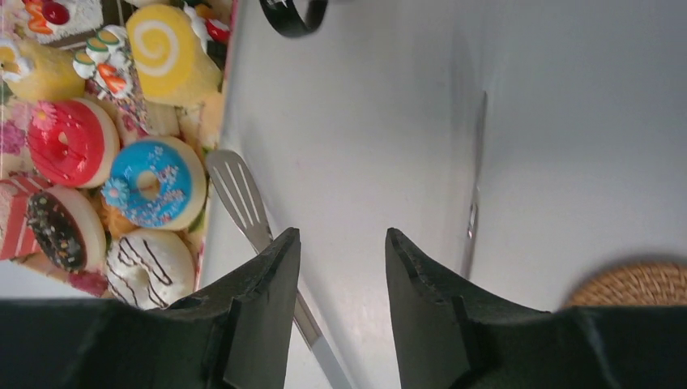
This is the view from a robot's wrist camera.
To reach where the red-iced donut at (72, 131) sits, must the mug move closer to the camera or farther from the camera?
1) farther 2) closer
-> 1)
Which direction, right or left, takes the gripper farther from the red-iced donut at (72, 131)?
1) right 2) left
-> 1)
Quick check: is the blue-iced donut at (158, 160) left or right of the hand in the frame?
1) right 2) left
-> 2)
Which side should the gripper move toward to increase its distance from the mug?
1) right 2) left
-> 1)
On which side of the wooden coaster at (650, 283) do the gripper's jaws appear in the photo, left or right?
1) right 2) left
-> 2)
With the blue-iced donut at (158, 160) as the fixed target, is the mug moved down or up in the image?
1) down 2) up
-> 1)
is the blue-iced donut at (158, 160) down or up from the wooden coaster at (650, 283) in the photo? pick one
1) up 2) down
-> 1)
